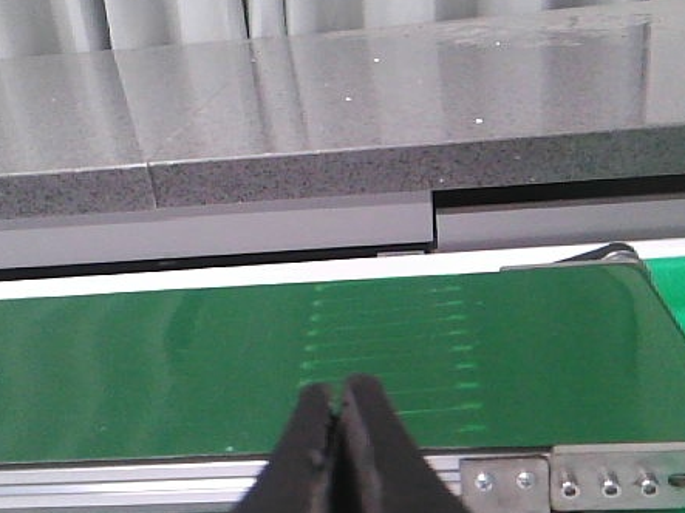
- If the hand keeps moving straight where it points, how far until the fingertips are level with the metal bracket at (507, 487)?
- Approx. 145 mm.
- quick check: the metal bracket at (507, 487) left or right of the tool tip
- Right.
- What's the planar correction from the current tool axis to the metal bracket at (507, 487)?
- 64 mm right and 126 mm down.
